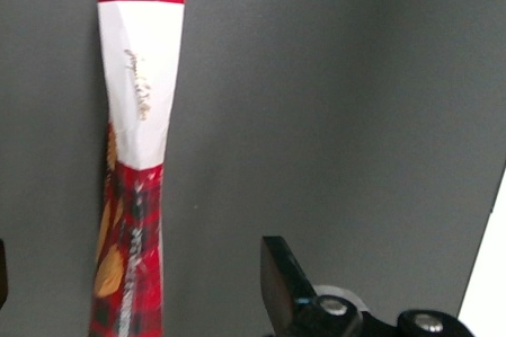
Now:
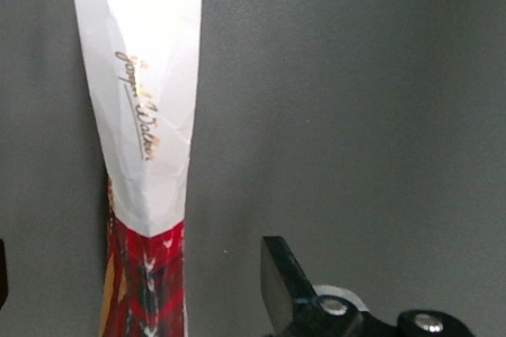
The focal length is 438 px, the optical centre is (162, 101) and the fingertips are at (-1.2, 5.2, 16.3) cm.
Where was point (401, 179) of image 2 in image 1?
[334, 158]
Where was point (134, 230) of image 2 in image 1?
[129, 166]
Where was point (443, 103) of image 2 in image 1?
[369, 101]
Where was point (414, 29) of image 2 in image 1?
[349, 43]
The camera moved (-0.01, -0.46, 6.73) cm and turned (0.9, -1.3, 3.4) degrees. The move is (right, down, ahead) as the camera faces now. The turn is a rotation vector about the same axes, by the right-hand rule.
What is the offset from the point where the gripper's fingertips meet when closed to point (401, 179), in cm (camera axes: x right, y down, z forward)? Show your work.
Match in image 1: (334, 158)
Lens distortion: small
Without the rotation = (334, 158) rotated by (-0.9, 1.3, -3.4) degrees = (349, 155)
Parallax in x = 349 - 401 = -52 px
Pixels from centre = 349 - 162 = 187 px
Depth = (focal length × move right - pixels from centre × move ahead) / parallax = (438 × (-0.01) - 187 × 6.73) / (-52) = (-4.38 - 1258.51) / (-52) = -1262.89 / (-52) = 24.3 cm
Right of the camera = (x - centre x) × depth / focal length = (401 - 162) × 24.3 / 438 = 13.3 cm
Down from the camera = (y - centre y) × depth / focal length = (179 - 101) × 24.3 / 438 = 4.3 cm
Offset = (right, down, depth) - fingertips = (13.3, 4.3, 24.3) - (-1.2, 5.2, 16.3) = (14.5, -0.9, 8.0) cm
Is that point where the fingertips would close? no
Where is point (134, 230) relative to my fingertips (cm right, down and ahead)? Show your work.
Match in image 1: (129, 166)
Lens distortion: small
Without the rotation = (129, 166) rotated by (-0.9, 1.3, -3.4) degrees = (143, 175)
Parallax in y = 175 - 230 = -55 px
Pixels from centre = 175 - 101 = 74 px
Depth = (focal length × move down - pixels from centre × move ahead) / parallax = (438 × (-0.46) - 74 × 6.73) / (-55) = (-201.48 - 498.02) / (-55) = -699.5 / (-55) = 12.7 cm
Right of the camera = (x - centre x) × depth / focal length = (134 - 162) × 12.7 / 438 = -0.8 cm
Down from the camera = (y - centre y) × depth / focal length = (230 - 101) × 12.7 / 438 = 3.7 cm
Offset = (right, down, depth) - fingertips = (-0.8, 3.7, 12.7) - (-1.2, 5.2, 16.3) = (0.4, -1.5, -3.6) cm
Is that point where the fingertips would close? no
